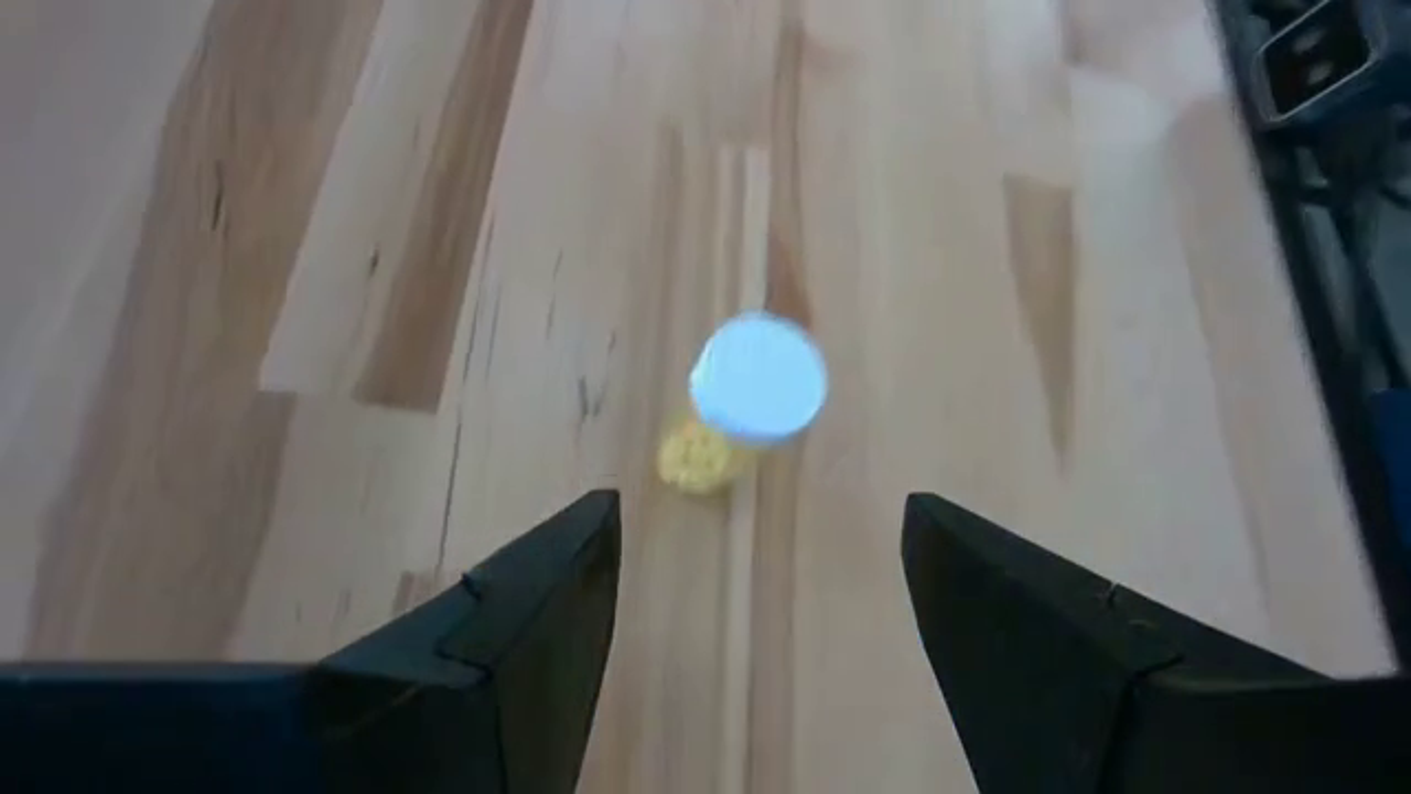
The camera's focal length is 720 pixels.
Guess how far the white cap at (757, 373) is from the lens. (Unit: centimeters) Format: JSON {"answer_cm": 14.2}
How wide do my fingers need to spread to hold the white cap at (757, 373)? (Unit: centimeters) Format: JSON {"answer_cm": 2.6}
